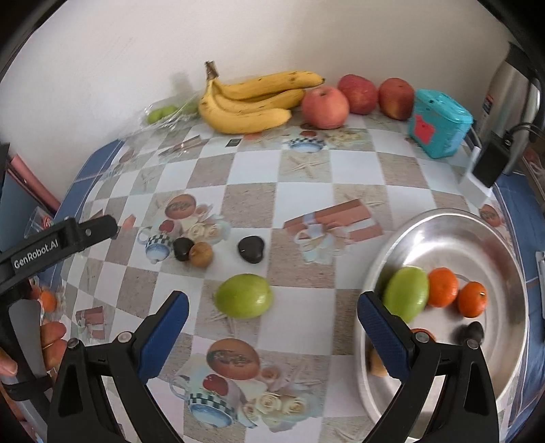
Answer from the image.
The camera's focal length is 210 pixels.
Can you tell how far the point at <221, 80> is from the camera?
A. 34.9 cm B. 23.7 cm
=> A.
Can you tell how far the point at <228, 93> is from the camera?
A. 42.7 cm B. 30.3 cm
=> B.
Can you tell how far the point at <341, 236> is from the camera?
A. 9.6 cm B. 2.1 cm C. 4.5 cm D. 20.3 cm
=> D.
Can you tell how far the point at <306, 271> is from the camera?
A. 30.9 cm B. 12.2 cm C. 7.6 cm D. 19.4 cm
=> D.
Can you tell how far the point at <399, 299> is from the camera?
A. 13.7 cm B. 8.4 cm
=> A.
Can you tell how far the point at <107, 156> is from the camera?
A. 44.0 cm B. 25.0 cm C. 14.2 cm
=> A.
